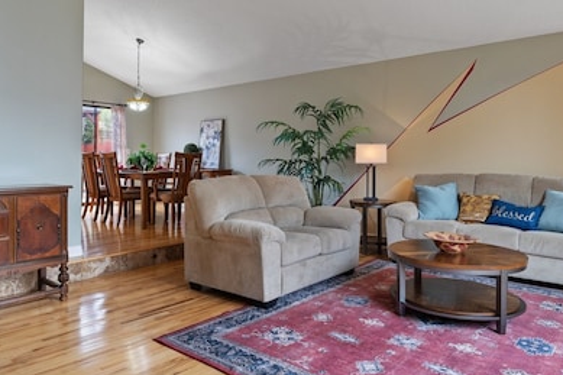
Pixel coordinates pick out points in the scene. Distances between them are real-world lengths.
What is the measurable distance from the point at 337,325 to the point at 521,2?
3414 mm

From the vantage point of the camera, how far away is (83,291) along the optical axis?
11.8ft

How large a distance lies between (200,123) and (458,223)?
17.0ft

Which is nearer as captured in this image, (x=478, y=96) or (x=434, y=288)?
(x=434, y=288)

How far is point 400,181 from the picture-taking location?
5631 millimetres

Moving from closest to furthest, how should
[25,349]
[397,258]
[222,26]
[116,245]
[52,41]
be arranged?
[25,349] → [397,258] → [52,41] → [116,245] → [222,26]

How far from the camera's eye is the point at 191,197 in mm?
3551

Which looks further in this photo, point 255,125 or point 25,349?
point 255,125

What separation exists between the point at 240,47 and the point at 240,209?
10.1ft

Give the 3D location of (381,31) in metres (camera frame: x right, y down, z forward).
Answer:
(1.15, -1.81, 5.01)

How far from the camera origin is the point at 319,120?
600 cm

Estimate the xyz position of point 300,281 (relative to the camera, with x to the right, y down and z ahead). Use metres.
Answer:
(0.14, 0.72, 3.46)

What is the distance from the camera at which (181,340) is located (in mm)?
2661

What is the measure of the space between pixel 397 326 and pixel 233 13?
12.9 ft

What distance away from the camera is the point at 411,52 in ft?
17.6

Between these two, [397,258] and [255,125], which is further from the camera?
[255,125]

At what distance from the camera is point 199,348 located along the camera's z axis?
2.57 m

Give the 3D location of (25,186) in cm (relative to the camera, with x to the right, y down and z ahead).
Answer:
(-202, -2, 340)

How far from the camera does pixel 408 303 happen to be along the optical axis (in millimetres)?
3066

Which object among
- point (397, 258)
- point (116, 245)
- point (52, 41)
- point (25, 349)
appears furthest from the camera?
point (116, 245)

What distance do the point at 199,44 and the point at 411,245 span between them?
4306mm

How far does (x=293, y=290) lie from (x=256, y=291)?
1.08 feet

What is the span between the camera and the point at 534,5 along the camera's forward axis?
13.4ft
